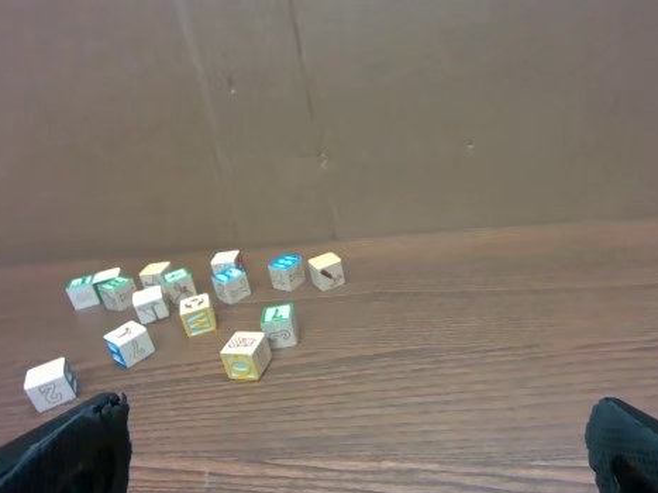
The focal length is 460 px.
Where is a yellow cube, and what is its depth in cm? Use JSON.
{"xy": [196, 310], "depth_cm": 47.0}
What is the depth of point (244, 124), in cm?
60.5
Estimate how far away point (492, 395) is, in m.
0.344
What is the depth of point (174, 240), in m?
0.708
